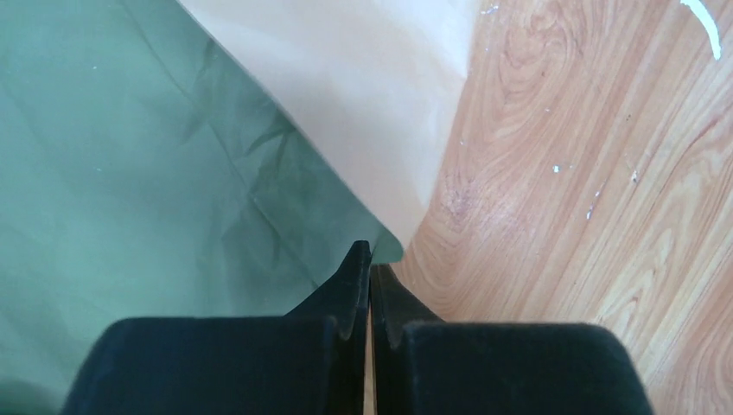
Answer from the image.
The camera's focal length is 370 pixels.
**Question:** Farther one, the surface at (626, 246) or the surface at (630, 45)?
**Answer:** The surface at (626, 246)

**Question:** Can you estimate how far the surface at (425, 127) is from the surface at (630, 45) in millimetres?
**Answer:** About 83 millimetres

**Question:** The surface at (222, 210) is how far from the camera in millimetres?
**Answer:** About 166 millimetres

